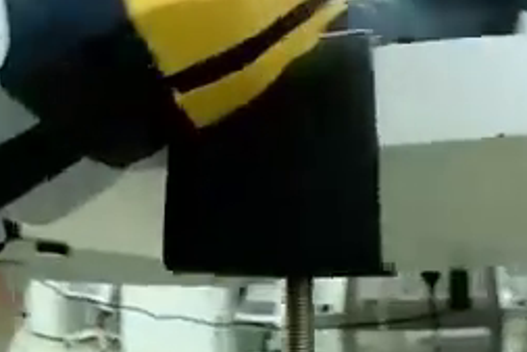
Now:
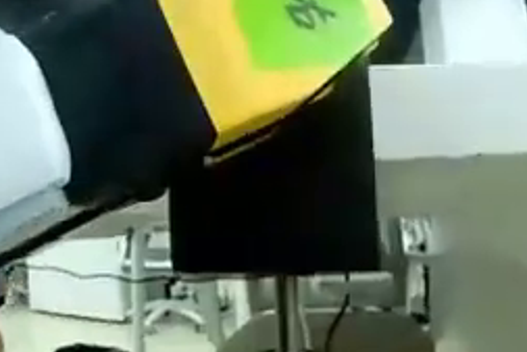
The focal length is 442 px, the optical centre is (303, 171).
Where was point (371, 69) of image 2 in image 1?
[379, 54]
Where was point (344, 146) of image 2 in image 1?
[347, 130]
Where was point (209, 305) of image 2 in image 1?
out of view
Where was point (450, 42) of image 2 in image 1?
out of view
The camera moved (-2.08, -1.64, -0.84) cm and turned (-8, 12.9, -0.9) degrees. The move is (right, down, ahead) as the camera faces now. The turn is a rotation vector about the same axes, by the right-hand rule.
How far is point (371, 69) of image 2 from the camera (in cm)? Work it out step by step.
In image 1: (379, 54)
Lens distortion: small
Without the rotation = (379, 54) rotated by (8, -12.9, 0.9) degrees = (282, -13)
Disparity in x = 282 - 371 = -89 px
Pixels from centre = 282 - 303 = -21 px
Depth = (focal length * move right - pixels from centre * move ahead) / disparity = (442 * (-2.08) - (-21) * (-0.84)) / (-89) = (-919.36 - 17.64) / (-89) = -937 / (-89) = 10.5 cm
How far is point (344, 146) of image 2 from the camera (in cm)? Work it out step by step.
In image 1: (347, 130)
Lens distortion: small
Without the rotation = (347, 130) rotated by (8, -12.9, 0.9) degrees = (248, 66)
Disparity in x = 248 - 344 = -96 px
Pixels from centre = 248 - 303 = -55 px
Depth = (focal length * move right - pixels from centre * move ahead) / disparity = (442 * (-2.08) - (-55) * (-0.84)) / (-96) = (-919.36 - 46.2) / (-96) = -965.56 / (-96) = 10.1 cm
